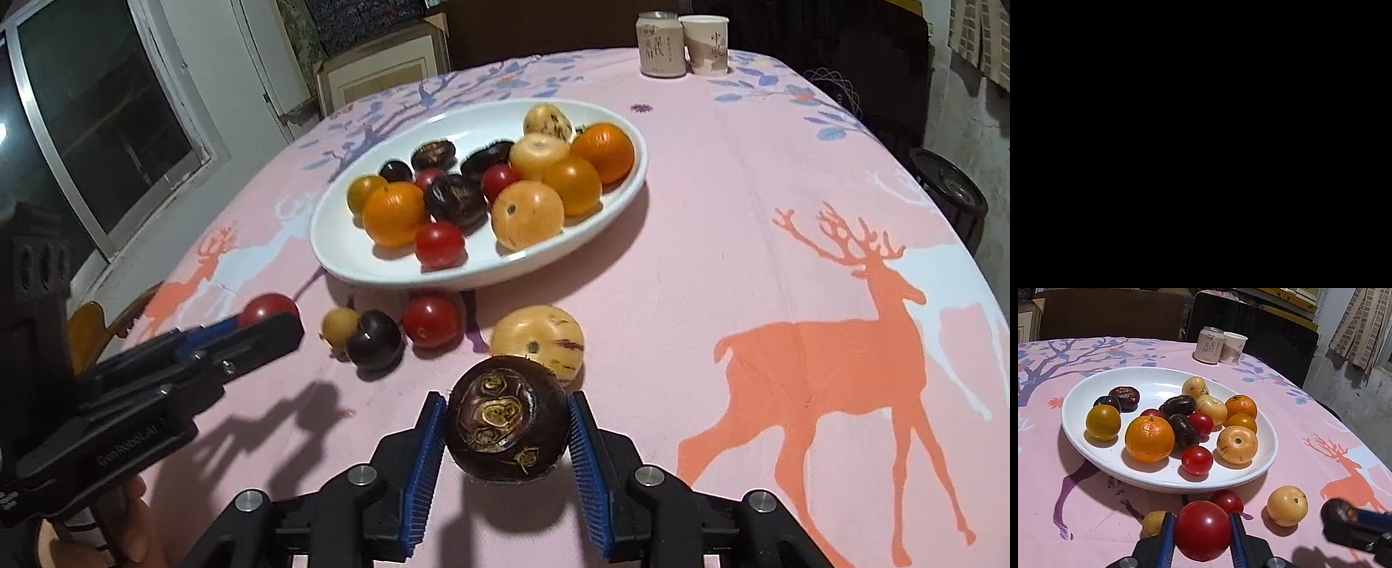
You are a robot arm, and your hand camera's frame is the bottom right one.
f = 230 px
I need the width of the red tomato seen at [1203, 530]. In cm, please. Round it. 3
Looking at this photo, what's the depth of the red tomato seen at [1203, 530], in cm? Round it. 10
